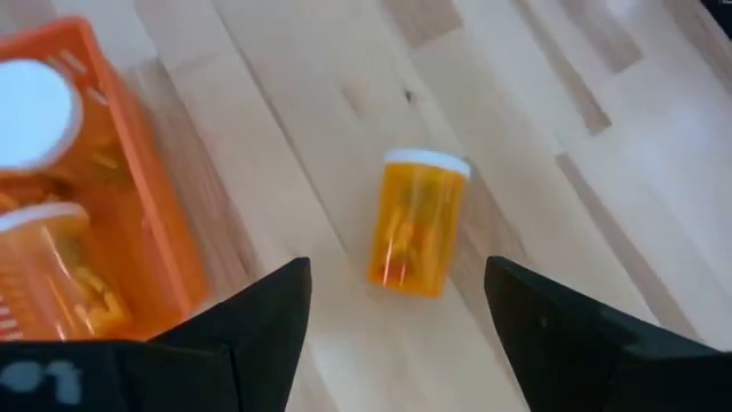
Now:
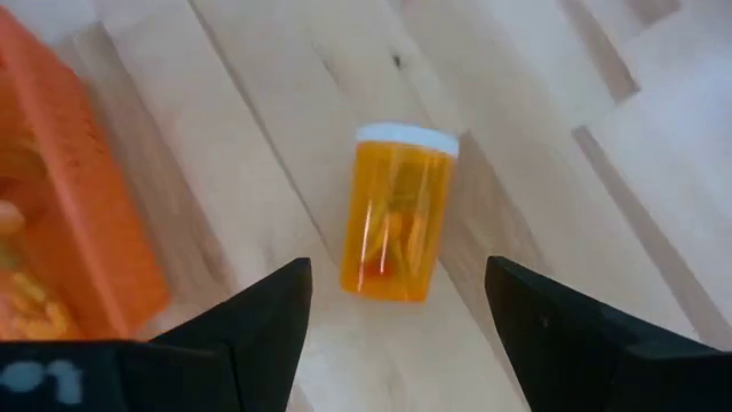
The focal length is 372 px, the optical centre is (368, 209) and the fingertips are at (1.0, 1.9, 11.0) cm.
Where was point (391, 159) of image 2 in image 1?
[413, 177]
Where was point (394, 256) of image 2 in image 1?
[411, 257]
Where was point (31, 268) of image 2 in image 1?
[91, 263]
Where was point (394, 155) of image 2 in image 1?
[415, 174]
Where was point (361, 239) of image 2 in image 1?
[388, 242]
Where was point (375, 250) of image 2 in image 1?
[397, 251]
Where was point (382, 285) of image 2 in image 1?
[404, 281]
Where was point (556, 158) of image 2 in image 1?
[542, 178]
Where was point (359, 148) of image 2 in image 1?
[387, 168]
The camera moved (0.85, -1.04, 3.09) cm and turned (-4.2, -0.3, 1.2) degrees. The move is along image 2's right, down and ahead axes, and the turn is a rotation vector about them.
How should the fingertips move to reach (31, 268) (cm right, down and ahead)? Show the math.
Match in image 1: (91, 263)
Lens distortion: small
With the camera's turn undone = (91, 263) rotated by (4.2, 0.3, -1.2) degrees = (97, 241)
Disparity in x = 97 - 31 = 66 px
Pixels from centre = 97 - 368 = -271 px
Depth = (focal length × move right - pixels from centre × move ahead) / disparity = (372 × 0.85 - (-271) × 3.09) / 66 = (316.2 - (-837.39)) / 66 = 1153.59 / 66 = 17.5 cm
Right of the camera ≈ -16.1 cm
Down from the camera ≈ 2.8 cm
Offset = (right, down, depth) - fingertips = (-16.1, 2.8, 17.5) - (1.0, 1.9, 11.0) = (-17.1, 0.9, 6.5) cm
If I closed now, would that point be between the fingertips? no
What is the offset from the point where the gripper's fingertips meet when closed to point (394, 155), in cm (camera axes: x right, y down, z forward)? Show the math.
Match in image 1: (415, 174)
Lens distortion: small, but the point shifts too little to triangulate reliably
Depth by eye ≈ 14.4 cm
Right of the camera = (x - centre x) × depth / focal length = (394 - 368) × 14.4 / 372 = 1.0 cm
Down from the camera = (y - centre y) × depth / focal length = (155 - 209) × 14.4 / 372 = -2.1 cm
Offset = (right, down, depth) - fingertips = (1.0, -2.1, 14.4) - (1.0, 1.9, 11.0) = (0.0, -4.0, 3.4) cm
If I closed now, would that point be between the fingertips? no
